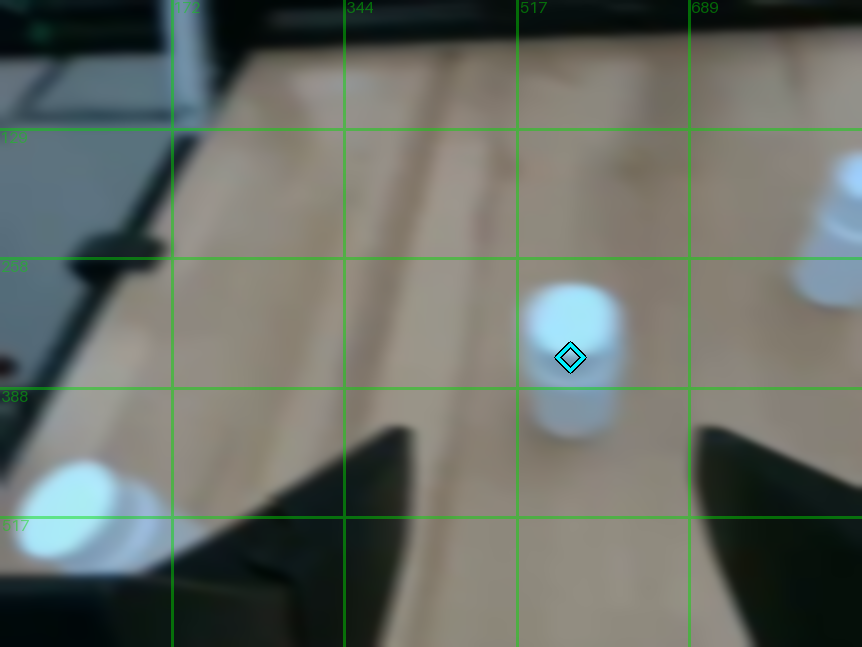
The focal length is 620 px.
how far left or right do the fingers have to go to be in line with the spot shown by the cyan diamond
2.0 centimeters right
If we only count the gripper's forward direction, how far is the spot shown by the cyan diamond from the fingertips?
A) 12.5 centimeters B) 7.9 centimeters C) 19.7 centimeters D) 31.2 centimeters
A
